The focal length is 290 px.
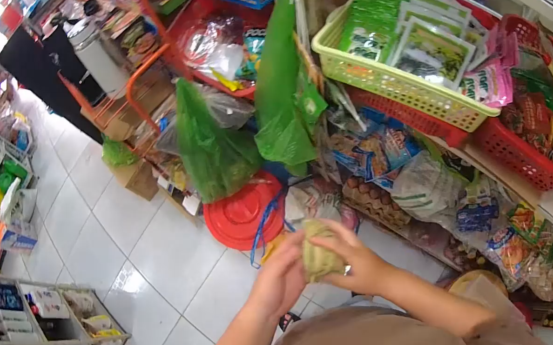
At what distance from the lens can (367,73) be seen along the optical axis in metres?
0.42

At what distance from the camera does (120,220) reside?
1644mm

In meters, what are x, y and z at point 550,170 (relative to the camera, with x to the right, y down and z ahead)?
(0.502, -0.004, 0.348)

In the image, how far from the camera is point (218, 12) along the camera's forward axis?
922mm

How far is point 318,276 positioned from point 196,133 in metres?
0.57

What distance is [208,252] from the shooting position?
4.916ft

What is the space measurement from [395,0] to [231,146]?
64.2 centimetres

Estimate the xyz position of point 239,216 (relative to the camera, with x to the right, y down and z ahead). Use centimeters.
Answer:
(-14.9, 17.4, 113.5)

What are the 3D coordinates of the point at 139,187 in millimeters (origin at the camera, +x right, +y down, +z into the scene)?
(-784, 83, 1495)

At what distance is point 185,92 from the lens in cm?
73.8

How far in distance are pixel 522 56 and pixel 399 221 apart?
0.84m

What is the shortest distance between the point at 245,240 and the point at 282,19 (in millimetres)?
857

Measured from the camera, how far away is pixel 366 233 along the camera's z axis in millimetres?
1435

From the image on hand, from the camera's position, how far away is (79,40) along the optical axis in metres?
0.50

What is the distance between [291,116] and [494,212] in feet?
2.14

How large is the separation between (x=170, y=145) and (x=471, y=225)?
3.035 ft

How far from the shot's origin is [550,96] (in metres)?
0.39

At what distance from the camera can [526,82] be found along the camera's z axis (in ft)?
1.37
